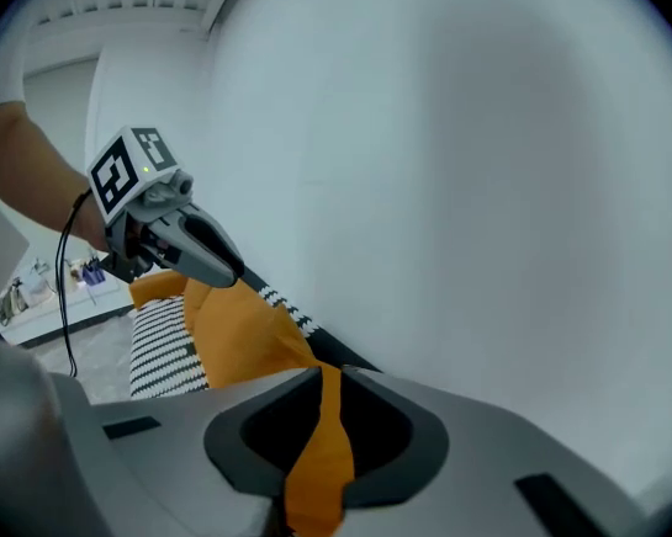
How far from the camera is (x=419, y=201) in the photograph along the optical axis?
0.882 feet

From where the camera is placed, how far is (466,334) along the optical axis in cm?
25.7

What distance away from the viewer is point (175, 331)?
703mm

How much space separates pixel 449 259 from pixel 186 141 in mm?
2002

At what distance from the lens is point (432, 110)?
0.210 metres

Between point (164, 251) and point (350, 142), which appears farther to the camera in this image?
point (350, 142)

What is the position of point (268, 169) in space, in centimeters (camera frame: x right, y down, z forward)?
(-22.6, -33.3, 56.0)

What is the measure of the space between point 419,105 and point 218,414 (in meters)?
0.387

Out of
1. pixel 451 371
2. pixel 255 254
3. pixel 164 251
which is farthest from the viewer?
pixel 255 254

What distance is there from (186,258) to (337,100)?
0.410m

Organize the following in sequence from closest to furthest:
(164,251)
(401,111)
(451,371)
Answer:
1. (164,251)
2. (401,111)
3. (451,371)

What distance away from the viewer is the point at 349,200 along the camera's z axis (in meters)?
0.366

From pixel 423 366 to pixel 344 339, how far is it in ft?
0.688

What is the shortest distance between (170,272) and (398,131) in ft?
4.417

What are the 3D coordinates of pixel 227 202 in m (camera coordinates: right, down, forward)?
(-0.553, -0.338, 0.842)

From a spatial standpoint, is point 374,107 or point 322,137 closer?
point 374,107

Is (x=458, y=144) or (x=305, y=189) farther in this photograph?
(x=305, y=189)

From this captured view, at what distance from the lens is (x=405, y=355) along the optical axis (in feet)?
1.153

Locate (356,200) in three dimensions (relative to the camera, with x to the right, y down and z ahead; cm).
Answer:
(4.1, -13.5, 35.3)

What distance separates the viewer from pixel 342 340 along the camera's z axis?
0.476m

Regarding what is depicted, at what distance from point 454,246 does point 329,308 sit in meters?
0.338

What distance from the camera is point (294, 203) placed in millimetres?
501

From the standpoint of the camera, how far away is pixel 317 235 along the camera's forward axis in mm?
461
